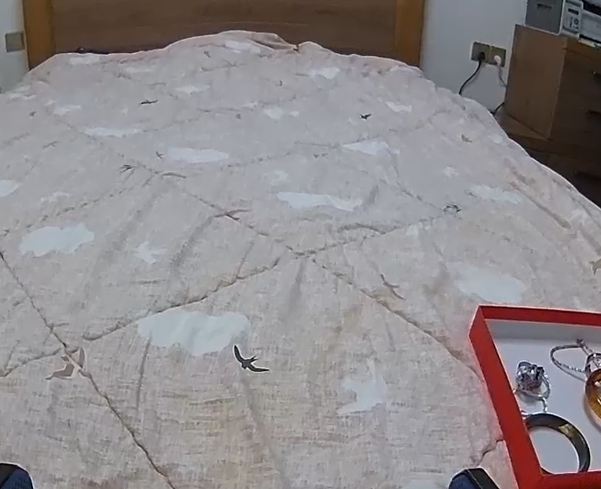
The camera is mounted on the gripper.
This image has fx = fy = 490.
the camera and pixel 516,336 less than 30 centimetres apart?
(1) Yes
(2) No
2
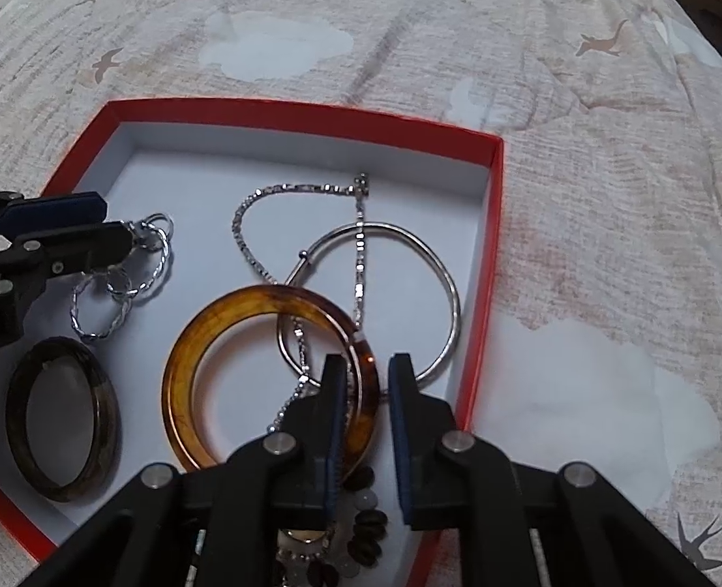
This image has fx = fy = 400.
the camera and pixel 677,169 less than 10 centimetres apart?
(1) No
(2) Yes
1
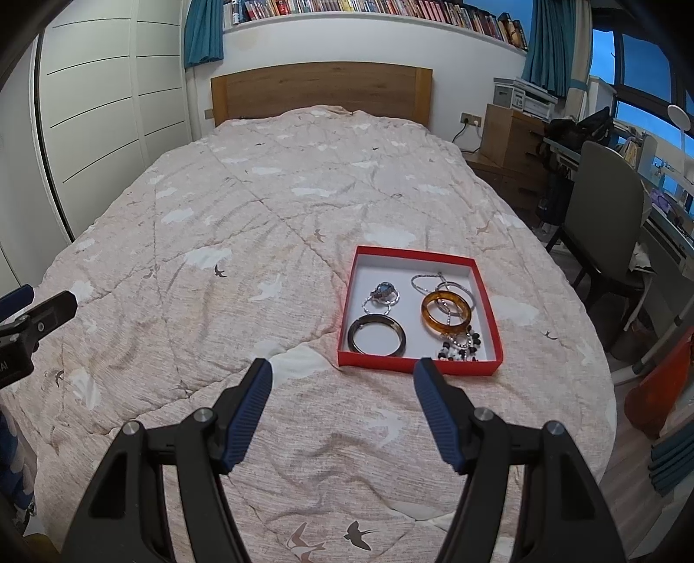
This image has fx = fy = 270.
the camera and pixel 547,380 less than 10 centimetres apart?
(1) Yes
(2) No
2
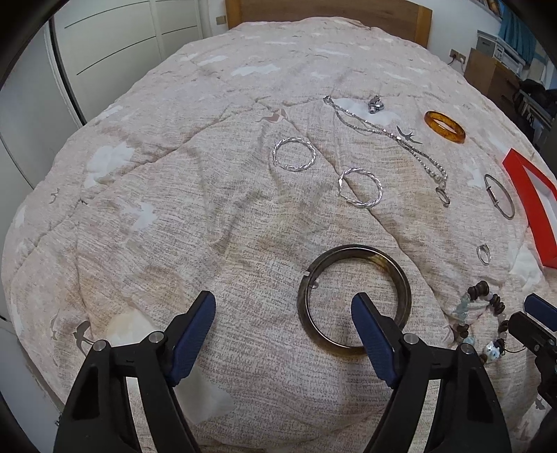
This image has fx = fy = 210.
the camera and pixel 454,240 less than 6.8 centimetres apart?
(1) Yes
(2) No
2
